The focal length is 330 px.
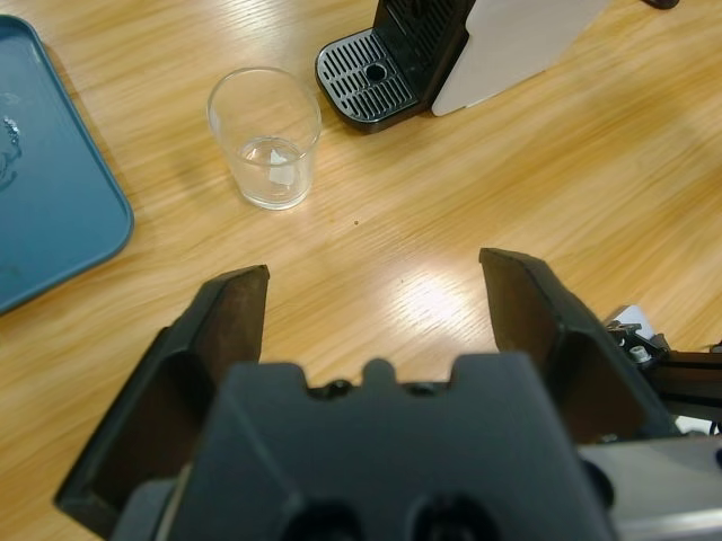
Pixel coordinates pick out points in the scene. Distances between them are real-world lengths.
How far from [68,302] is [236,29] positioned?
0.917 feet

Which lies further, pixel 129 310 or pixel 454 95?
pixel 454 95

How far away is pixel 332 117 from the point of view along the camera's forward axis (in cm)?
31.8

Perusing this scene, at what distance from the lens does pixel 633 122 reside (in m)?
0.40

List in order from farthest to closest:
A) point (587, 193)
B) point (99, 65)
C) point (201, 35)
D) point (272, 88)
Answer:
point (587, 193) > point (201, 35) > point (99, 65) > point (272, 88)

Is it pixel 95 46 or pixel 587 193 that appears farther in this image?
pixel 587 193

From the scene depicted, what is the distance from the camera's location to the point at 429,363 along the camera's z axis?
30.4cm

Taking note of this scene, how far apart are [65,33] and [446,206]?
37.3 centimetres

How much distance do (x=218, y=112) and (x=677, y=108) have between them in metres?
0.55

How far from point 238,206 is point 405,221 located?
0.15m

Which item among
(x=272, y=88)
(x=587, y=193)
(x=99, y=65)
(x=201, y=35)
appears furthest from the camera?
(x=587, y=193)

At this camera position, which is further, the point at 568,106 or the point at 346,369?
the point at 568,106

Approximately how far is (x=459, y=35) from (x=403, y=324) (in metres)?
0.23

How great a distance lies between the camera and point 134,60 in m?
0.29

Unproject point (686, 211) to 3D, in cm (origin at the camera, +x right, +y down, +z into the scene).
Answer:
(38.4, -9.8, 39.6)

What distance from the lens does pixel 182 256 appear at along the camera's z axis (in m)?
0.27

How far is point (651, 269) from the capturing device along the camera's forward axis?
37.2 centimetres

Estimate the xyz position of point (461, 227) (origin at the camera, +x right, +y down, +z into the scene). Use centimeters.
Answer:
(9.2, -6.4, 33.0)

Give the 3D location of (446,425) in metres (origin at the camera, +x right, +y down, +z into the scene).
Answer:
(0.011, 0.019, 0.049)

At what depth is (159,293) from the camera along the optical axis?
0.27 meters

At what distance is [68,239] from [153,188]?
0.07 metres

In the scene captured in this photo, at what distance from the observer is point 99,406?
24.6cm

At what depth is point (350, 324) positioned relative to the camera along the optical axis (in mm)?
294
